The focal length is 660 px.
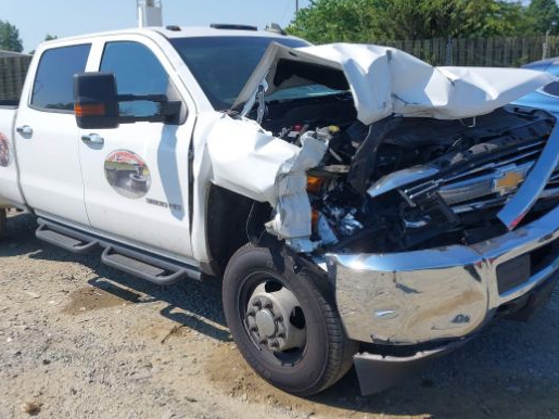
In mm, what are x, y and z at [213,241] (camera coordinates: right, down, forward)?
(-400, 193, 3945)

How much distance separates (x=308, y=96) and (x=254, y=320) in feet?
5.29

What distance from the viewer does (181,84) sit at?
13.5ft

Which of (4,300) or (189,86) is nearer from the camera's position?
(189,86)

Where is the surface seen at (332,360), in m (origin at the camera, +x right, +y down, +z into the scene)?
(0.26, 0.75, 3.29)

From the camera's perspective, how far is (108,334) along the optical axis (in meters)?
4.52

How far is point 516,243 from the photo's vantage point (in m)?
3.22

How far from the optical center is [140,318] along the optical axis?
188 inches

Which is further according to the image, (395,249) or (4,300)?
(4,300)

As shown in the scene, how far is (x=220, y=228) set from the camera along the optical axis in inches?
155

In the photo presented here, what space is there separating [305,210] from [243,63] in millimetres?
1753

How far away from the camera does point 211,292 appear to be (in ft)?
17.1

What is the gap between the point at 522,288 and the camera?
3326 mm

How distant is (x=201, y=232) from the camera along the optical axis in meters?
3.93

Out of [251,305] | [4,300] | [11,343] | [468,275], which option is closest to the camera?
[468,275]

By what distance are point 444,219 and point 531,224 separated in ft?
1.82

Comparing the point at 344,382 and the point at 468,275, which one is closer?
the point at 468,275

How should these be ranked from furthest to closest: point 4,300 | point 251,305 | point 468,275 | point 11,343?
1. point 4,300
2. point 11,343
3. point 251,305
4. point 468,275

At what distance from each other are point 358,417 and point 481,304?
902mm

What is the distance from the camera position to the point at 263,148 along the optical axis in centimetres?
325

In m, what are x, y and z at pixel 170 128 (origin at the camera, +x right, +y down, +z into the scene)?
(-0.67, -0.50, 4.04)

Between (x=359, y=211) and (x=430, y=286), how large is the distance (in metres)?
0.52

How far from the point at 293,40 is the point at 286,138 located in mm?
2117
